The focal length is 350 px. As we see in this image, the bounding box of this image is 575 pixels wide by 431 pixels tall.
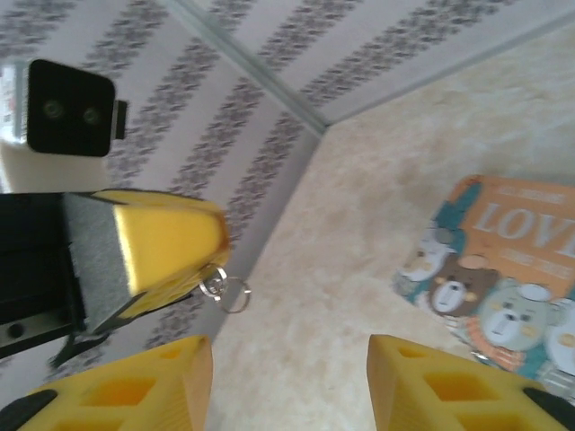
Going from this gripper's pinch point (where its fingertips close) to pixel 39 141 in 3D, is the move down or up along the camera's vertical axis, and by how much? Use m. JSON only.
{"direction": "up", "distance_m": 0.070}

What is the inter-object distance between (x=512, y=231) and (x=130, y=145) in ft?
2.31

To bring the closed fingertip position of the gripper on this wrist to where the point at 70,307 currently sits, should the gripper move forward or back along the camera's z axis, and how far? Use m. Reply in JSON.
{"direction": "forward", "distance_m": 0.065}

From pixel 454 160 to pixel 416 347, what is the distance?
0.43 m

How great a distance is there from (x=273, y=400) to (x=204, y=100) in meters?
0.64

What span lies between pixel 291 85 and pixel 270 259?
1.435 feet

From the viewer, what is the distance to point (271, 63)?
832 millimetres

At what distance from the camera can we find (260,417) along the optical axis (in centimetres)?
48.2

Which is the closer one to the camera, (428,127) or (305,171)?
(428,127)

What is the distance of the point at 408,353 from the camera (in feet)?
0.26

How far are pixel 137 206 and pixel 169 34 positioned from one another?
78.5 cm

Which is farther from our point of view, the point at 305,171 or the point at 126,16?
the point at 305,171

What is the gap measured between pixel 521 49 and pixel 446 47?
0.14m

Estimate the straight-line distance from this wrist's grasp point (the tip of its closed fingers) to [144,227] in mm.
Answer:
72

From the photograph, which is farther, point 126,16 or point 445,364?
point 126,16

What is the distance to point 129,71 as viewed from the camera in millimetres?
736

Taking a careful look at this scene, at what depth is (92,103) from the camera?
17.4 cm

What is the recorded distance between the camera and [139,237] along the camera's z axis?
129 millimetres

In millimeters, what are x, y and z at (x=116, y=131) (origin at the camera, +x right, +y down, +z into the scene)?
(-94, -48, 192)

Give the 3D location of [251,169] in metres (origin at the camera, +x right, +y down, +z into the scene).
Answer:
(-0.089, -0.122, 0.861)

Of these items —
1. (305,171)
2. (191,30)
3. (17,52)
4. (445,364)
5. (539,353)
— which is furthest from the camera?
(305,171)

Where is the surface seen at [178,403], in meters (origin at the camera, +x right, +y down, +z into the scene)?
(-0.021, 0.035, 0.067)

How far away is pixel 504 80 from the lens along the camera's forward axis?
46.1 centimetres

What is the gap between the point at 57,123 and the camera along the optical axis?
0.16 metres

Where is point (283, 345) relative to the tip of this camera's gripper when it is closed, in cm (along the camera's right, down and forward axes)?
(-0.7, 15.6, 44.2)

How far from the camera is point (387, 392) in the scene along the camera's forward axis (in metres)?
0.08

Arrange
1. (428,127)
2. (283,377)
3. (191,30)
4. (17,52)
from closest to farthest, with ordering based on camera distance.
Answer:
(283,377) < (428,127) < (17,52) < (191,30)
